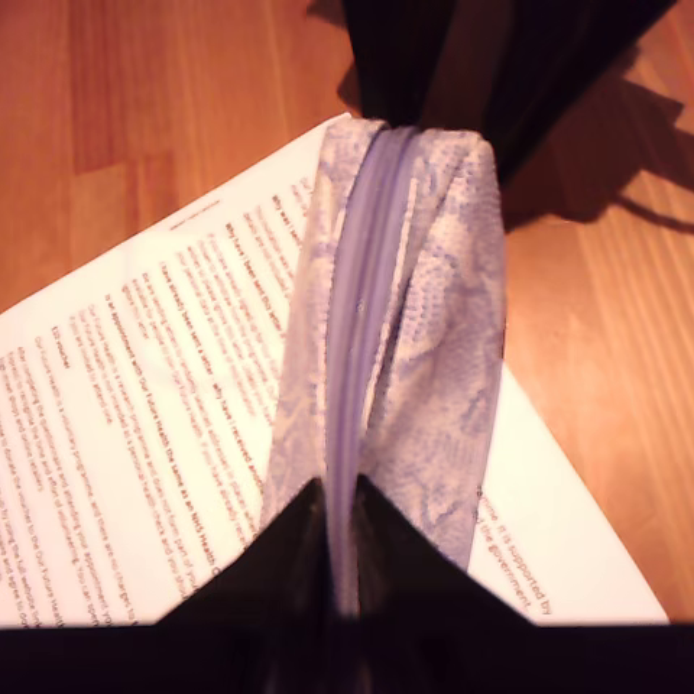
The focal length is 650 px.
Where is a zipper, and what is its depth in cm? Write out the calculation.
Position in the image: (359, 349)
Endpoints: (329, 570), (385, 128)
Span in the image = sqrt((385 - 329)^2 + (570 - 128)^2) = 446 px
Actual span: about 9.7 cm
Depth = focal length * actual span / span in the image = 650 * 9.7 / 446 = 14.1 cm
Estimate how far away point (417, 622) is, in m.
0.08
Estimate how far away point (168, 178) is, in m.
0.26
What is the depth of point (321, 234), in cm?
14.4
